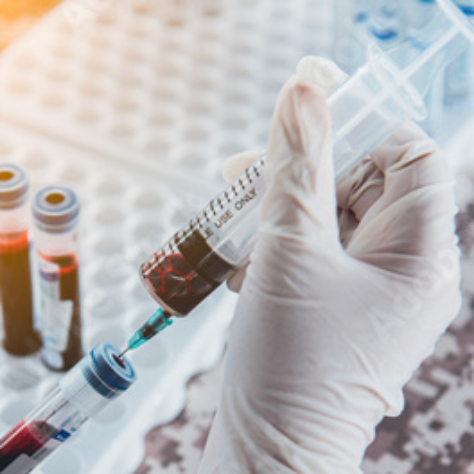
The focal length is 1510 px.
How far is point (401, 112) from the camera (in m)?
0.42
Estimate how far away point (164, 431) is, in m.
0.52
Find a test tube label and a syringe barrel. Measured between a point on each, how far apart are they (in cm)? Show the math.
Test tube label: pixel (52, 313), depth ≈ 50.4 cm
Syringe barrel: pixel (245, 194), depth ≈ 43.8 cm
Gap across the image ≈ 6.9 cm
Depth gap = 50.4 − 43.8 = 6.6 cm
Straight-line distance = √(gap across the image² + depth gap²) = √(6.9² + 6.6²) = 9.5 cm
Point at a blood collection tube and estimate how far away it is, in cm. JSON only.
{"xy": [31, 440], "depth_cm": 43.5}
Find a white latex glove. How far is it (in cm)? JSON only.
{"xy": [325, 329], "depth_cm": 41.0}
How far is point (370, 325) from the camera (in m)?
0.41
